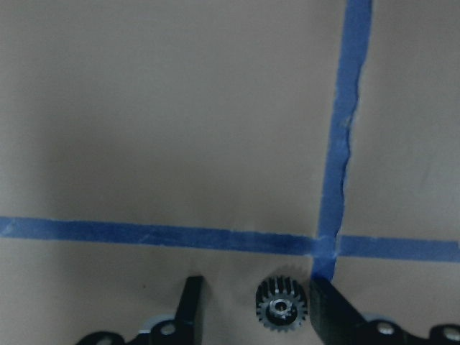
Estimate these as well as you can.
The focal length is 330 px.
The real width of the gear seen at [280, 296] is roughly 2 centimeters.
